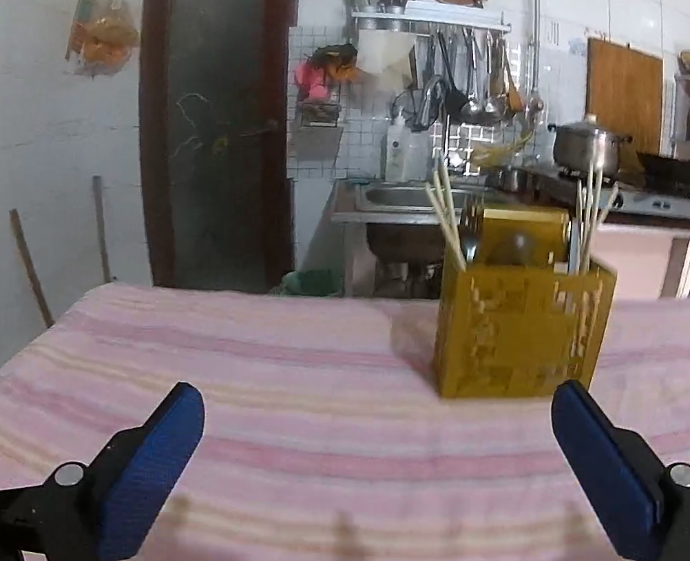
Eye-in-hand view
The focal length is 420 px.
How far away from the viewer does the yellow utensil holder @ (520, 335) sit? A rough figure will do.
34 centimeters

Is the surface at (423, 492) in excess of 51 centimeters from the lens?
No

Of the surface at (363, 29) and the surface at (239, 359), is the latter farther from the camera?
No

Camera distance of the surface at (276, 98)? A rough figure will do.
149 centimeters

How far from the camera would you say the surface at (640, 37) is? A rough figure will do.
132 centimeters

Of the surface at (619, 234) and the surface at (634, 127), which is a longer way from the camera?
The surface at (634, 127)

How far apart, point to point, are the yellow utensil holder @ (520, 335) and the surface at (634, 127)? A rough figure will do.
173 centimeters

